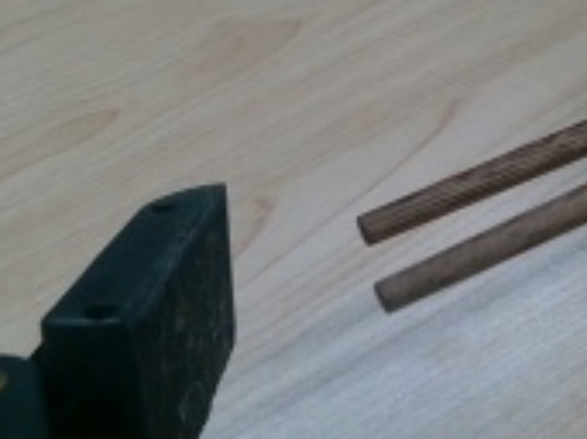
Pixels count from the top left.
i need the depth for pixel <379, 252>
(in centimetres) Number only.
19.1
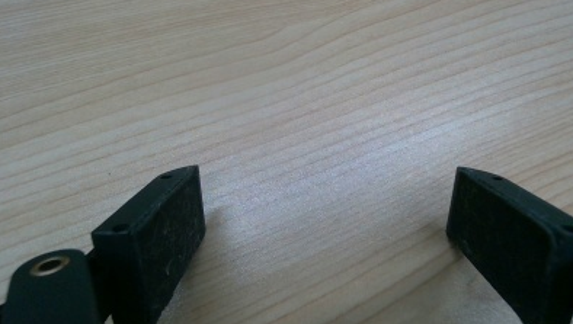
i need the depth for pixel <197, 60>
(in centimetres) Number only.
14.2
